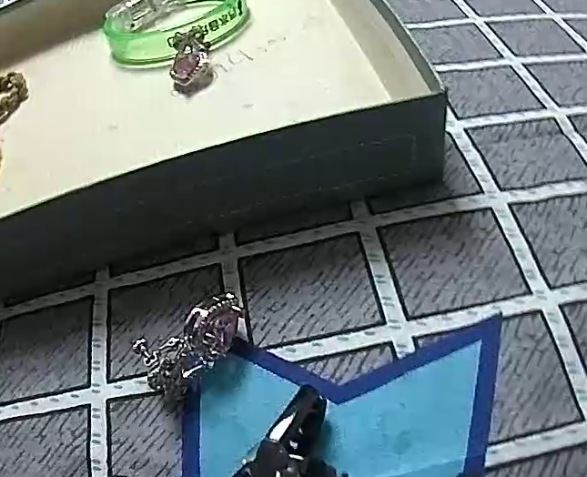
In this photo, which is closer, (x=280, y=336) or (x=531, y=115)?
(x=280, y=336)

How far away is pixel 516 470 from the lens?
117 millimetres

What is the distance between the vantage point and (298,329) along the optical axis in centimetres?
15.2

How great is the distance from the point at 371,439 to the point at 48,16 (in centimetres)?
30.3

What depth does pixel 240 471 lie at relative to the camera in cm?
11.3

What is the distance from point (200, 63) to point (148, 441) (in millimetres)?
162

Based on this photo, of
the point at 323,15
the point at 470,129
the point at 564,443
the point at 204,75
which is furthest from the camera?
the point at 323,15

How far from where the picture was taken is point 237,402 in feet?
0.462

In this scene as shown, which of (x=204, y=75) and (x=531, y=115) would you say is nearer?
(x=531, y=115)

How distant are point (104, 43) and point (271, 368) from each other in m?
0.223

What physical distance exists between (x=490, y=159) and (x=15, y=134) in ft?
0.682

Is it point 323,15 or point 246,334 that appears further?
point 323,15

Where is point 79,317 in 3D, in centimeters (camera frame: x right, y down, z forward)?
(-6.8, 2.3, 16.8)

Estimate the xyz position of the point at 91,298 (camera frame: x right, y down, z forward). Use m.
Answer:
(-0.065, 0.018, 0.172)

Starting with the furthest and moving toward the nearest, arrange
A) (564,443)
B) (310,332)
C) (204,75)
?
(204,75) > (310,332) > (564,443)

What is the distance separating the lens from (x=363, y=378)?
14.0cm

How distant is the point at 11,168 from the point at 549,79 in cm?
23.1

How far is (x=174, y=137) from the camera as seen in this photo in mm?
213

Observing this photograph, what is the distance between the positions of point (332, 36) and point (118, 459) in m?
0.199

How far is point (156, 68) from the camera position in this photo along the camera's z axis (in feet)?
0.824

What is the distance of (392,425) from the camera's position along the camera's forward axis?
5.12 inches

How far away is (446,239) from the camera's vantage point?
0.164m

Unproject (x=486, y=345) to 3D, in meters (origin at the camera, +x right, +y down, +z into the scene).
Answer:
(0.051, 0.027, 0.140)
